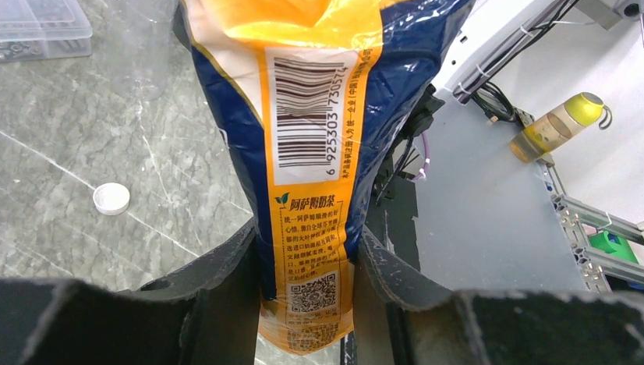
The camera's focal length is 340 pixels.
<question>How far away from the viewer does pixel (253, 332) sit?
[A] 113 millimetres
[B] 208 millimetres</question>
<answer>[A] 113 millimetres</answer>
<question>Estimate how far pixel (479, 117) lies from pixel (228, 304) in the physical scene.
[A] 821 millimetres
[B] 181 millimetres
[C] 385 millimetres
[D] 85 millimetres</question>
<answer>[A] 821 millimetres</answer>
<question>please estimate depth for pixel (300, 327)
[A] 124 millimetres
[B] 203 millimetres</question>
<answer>[A] 124 millimetres</answer>
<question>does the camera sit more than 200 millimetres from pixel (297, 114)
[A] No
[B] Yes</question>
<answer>[A] No</answer>
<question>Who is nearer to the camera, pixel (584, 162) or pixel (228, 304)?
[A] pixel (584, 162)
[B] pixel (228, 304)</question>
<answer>[B] pixel (228, 304)</answer>
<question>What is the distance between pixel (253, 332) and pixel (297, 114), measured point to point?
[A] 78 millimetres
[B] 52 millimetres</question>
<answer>[A] 78 millimetres</answer>
